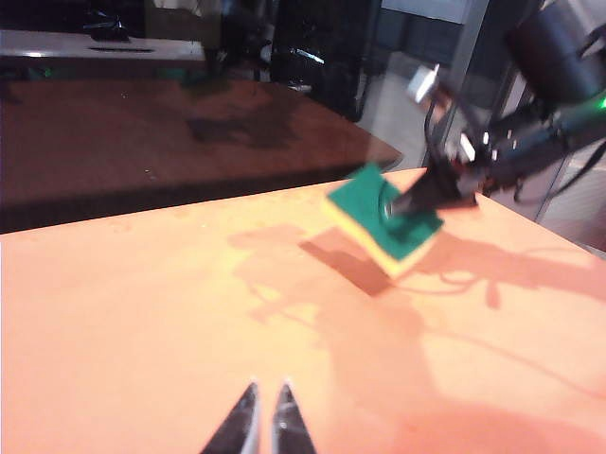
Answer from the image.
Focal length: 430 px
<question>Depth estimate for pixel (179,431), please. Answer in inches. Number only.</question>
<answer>10.9</answer>
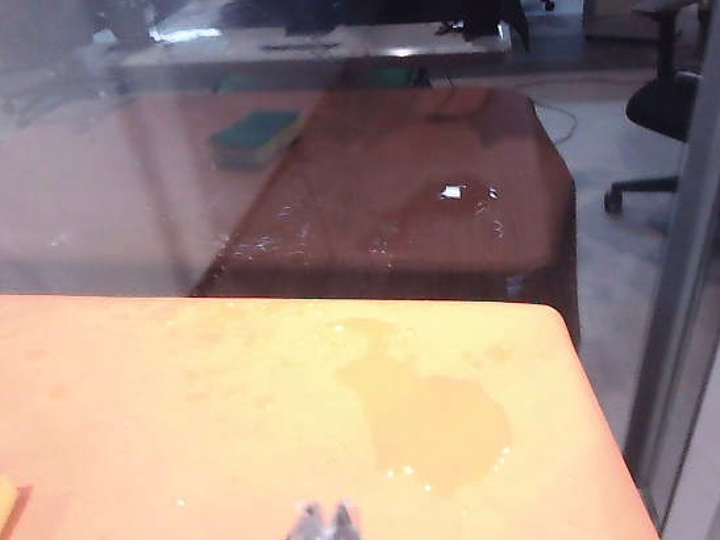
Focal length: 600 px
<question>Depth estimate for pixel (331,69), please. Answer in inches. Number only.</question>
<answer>37.2</answer>
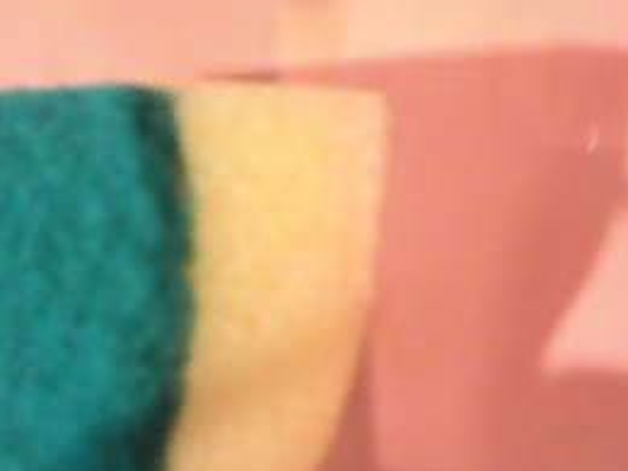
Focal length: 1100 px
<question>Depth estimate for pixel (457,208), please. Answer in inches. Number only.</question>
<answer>6.9</answer>
